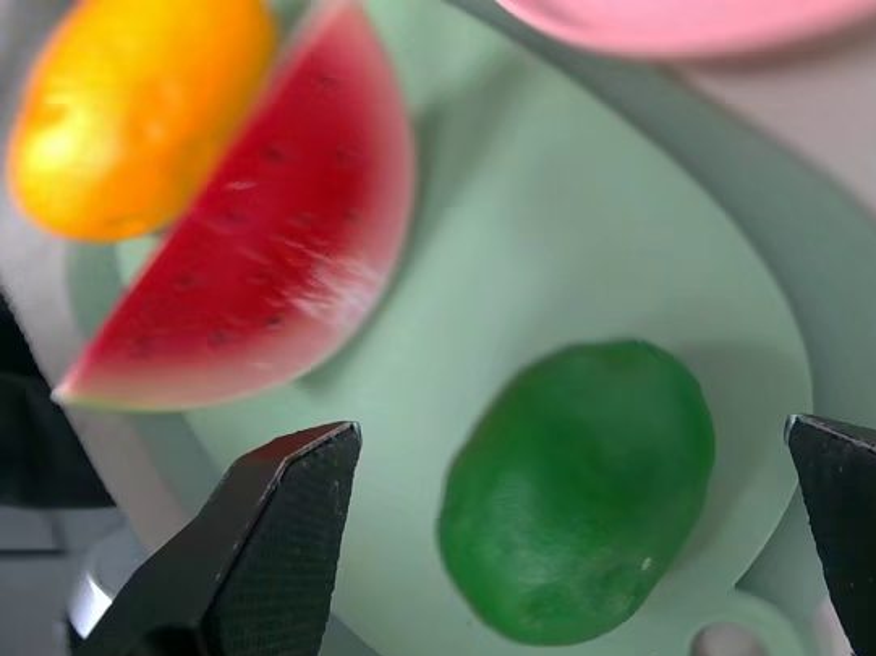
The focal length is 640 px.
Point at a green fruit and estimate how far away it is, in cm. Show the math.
Pixel: (578, 491)
Edges: (483, 621), (672, 357)
Apparent size = √((672 - 483)² + (621 - 357)²) = 325 px
Physical size ≈ 7.0 cm
Depth = focal length × physical size / apparent size = 640 × 7.0 / 325 = 13.8 cm
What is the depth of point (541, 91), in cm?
20.0
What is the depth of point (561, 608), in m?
0.134
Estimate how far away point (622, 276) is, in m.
0.182
